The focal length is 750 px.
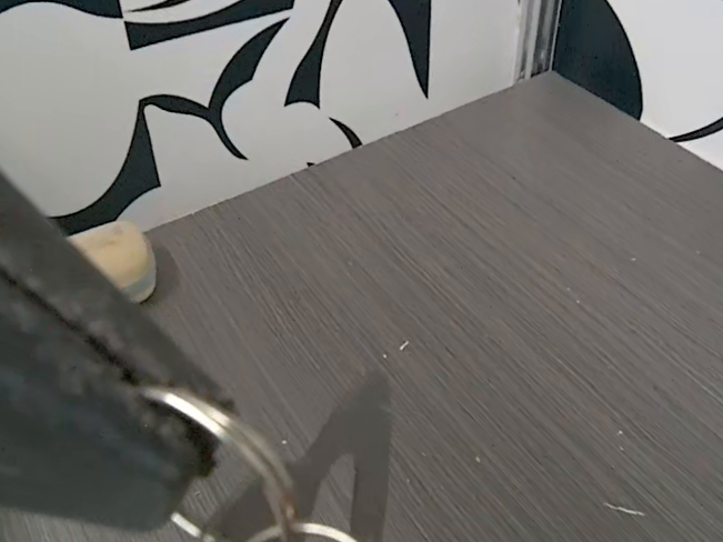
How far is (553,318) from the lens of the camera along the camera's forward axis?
58.9 cm

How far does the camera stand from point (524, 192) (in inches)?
28.22

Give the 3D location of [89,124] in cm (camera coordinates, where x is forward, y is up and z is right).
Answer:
(68.3, 12.5, -25.4)

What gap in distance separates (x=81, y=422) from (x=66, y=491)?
11mm

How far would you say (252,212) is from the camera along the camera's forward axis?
0.702 m

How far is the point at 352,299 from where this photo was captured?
61.0 centimetres

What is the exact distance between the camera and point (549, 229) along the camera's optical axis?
2.211 feet

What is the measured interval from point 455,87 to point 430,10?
10.3 centimetres

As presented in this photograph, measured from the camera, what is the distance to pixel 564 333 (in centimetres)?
57.7

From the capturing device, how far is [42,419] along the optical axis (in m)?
0.067

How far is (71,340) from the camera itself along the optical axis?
0.227ft

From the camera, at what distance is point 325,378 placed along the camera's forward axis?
0.549 metres

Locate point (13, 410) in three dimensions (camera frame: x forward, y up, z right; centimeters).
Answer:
(6.6, -1.2, -3.2)

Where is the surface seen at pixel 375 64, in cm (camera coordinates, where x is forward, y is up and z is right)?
(82.5, 20.9, 1.2)

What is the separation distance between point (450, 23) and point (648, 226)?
323 mm
